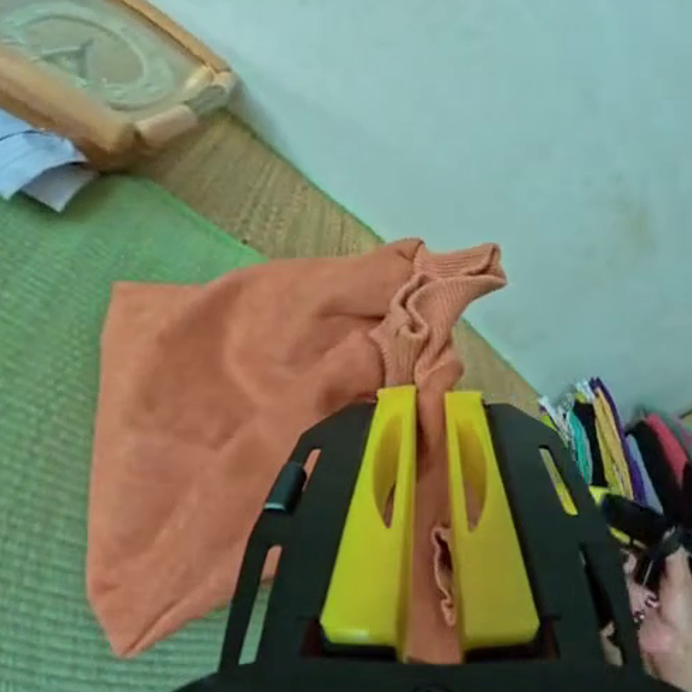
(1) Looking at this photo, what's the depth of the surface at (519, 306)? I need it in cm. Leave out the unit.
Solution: 86.6
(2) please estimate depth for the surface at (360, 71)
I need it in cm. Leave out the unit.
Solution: 54.9
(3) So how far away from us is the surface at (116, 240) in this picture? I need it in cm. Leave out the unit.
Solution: 31.3
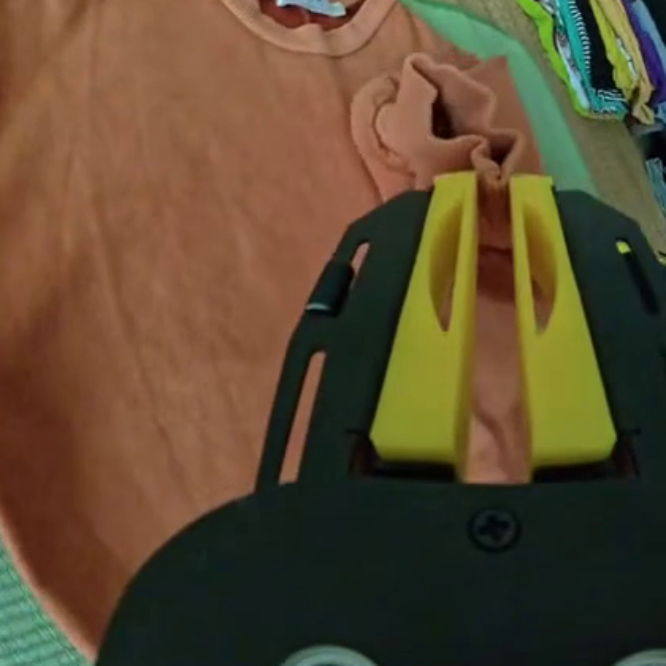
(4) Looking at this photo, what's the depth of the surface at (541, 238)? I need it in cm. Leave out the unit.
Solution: 9.1
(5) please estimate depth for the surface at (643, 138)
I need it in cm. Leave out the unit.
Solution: 81.5
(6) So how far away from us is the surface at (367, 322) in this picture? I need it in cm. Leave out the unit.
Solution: 8.7
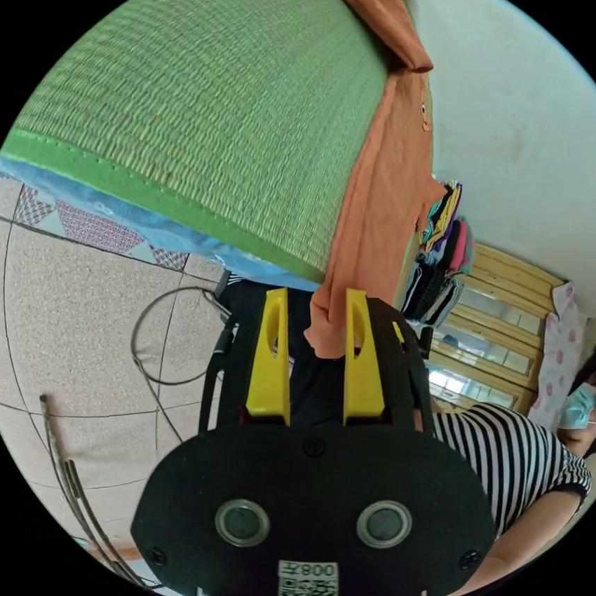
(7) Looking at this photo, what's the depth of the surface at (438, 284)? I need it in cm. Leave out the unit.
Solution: 106.3
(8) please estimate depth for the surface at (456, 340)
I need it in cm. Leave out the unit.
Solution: 128.6
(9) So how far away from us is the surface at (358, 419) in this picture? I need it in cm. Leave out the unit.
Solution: 6.0
